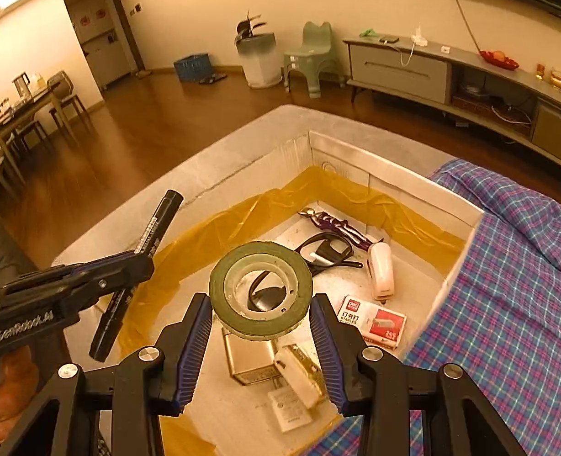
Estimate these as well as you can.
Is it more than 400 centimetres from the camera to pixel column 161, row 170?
No
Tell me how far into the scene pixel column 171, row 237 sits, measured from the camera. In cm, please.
About 26.6 centimetres
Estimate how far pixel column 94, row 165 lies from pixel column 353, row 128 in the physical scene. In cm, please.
About 205.7 centimetres
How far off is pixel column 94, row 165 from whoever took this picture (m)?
About 1.815 metres
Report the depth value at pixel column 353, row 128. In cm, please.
About 55.4 centimetres
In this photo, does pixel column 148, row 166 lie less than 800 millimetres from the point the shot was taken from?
No
